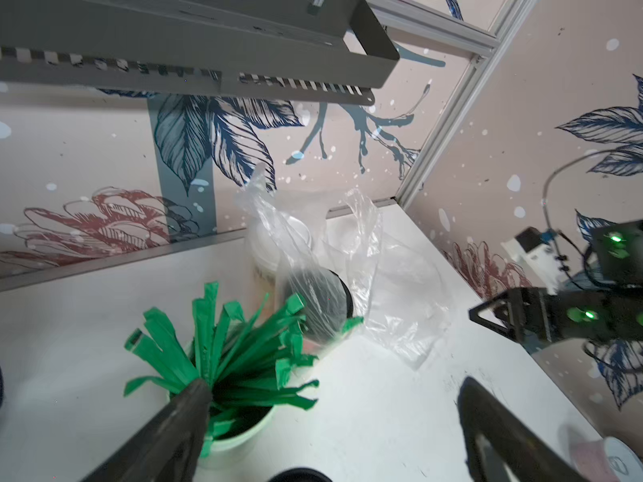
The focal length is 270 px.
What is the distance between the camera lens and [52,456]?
311mm

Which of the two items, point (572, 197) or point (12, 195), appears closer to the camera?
point (12, 195)

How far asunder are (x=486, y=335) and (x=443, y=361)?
14.7 centimetres

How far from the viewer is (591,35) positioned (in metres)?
0.442

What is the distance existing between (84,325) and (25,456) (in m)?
0.141

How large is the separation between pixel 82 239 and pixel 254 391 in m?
0.394

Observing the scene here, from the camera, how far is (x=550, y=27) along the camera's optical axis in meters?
0.489

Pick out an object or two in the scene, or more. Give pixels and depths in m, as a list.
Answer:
- upright plastic carrier bag (318, 292): 0.258 m

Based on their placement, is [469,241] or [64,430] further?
[469,241]

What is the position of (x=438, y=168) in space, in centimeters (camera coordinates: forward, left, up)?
(75.0, -33.2, 19.1)

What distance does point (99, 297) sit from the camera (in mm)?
425

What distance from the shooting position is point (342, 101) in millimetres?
329

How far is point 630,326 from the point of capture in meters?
0.286

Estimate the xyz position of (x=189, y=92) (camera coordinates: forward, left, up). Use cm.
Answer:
(24.1, 11.6, 12.3)

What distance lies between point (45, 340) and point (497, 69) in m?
0.918

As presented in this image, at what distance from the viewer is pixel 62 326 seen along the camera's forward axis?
390mm

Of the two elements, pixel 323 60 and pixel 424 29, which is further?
pixel 424 29

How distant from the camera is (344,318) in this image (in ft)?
0.831
